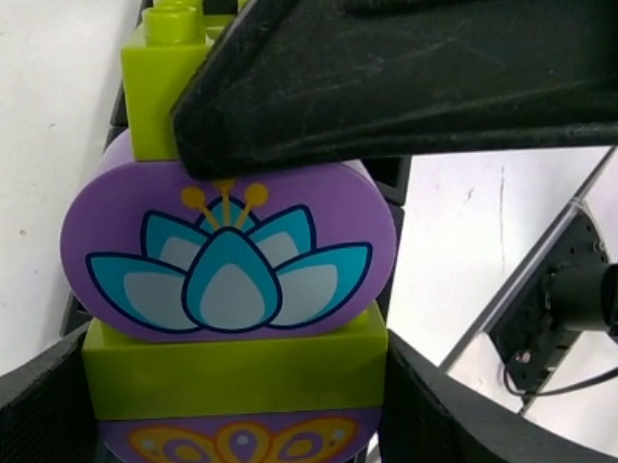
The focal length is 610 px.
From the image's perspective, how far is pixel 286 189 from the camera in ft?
0.353

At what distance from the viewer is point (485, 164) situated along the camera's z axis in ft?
1.871

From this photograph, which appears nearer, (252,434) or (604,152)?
(252,434)

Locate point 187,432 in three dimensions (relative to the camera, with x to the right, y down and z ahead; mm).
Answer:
(-27, 44, 129)

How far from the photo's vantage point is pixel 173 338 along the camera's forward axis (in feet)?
0.392

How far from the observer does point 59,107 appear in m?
0.344

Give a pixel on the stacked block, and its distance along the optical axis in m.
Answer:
(229, 338), 0.121 m

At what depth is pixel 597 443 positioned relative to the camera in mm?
652

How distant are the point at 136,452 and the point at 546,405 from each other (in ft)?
1.825

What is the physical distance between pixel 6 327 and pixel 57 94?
0.136m

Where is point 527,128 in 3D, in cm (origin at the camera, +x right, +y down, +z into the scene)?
(3.3, -1.5, 9.4)

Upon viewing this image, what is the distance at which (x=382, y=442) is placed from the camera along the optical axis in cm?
13.3

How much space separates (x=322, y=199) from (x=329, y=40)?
0.030 meters

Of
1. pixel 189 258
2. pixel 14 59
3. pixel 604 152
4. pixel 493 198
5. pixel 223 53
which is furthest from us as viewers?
pixel 604 152

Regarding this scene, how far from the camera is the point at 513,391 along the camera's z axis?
0.561 meters

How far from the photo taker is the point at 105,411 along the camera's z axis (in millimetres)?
125

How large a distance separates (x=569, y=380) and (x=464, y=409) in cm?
59.7

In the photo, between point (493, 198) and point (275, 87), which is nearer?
point (275, 87)
